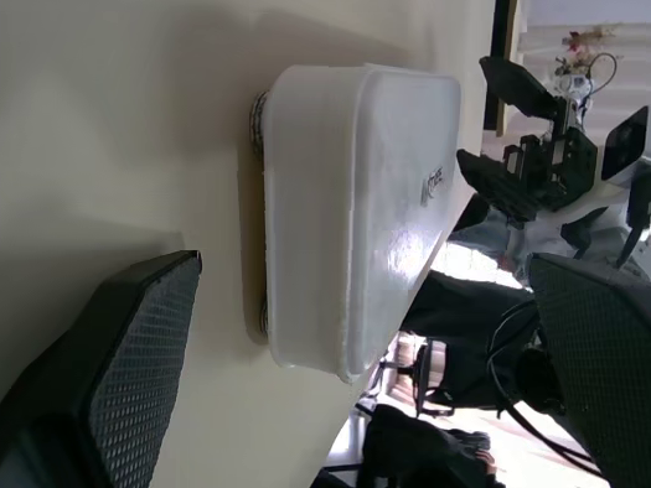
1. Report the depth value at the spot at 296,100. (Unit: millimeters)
105
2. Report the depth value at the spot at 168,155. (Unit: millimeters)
96
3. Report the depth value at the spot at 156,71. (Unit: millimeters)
90
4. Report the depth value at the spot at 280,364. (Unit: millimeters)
134
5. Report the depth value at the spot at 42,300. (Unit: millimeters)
78
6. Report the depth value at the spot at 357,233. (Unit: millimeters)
112
